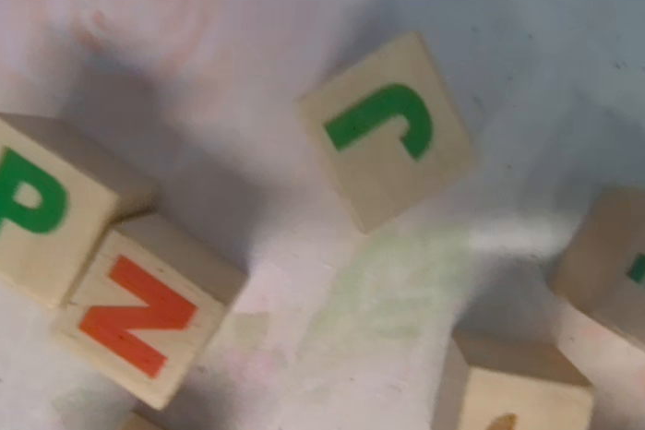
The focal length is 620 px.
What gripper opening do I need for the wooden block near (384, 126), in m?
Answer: 0.029 m
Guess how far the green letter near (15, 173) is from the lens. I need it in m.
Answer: 0.129 m
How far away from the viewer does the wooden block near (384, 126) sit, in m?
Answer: 0.128 m
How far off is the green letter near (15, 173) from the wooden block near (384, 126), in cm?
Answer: 7.7 cm
